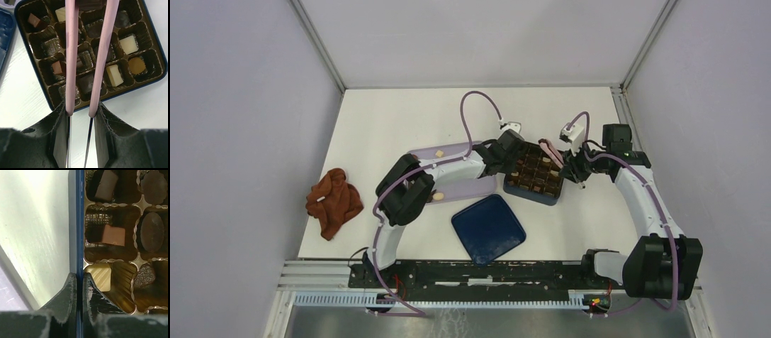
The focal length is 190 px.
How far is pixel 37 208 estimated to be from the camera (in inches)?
6.67

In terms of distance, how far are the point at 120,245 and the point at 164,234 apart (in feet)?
0.165

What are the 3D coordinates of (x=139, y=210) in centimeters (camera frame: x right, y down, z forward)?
(4.0, -3.1, 13.5)

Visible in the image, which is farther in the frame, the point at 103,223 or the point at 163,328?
the point at 103,223

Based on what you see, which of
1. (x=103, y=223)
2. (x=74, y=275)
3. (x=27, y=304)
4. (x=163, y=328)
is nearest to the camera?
(x=163, y=328)

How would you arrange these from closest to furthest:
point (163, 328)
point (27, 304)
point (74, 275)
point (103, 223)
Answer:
1. point (163, 328)
2. point (74, 275)
3. point (103, 223)
4. point (27, 304)

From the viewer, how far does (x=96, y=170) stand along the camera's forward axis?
6.08 inches

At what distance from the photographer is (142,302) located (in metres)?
0.153

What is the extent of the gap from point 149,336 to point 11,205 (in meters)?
0.164

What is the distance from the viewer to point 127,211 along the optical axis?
0.470ft

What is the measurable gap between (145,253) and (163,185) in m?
0.061

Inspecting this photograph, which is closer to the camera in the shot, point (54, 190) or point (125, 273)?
point (125, 273)

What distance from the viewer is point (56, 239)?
177mm

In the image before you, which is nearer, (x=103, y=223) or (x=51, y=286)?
(x=103, y=223)

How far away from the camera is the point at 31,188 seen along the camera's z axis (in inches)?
6.53

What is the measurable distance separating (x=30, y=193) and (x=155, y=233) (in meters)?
0.116

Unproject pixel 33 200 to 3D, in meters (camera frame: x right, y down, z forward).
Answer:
(-0.045, -0.048, 0.168)

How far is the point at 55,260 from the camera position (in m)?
0.179

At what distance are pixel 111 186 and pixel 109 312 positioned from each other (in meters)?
0.107

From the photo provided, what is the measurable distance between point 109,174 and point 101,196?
0.064ft

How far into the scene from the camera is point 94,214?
156mm

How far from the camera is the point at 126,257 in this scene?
0.143m

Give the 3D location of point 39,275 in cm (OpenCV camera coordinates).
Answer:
(-4.2, 2.1, 17.9)
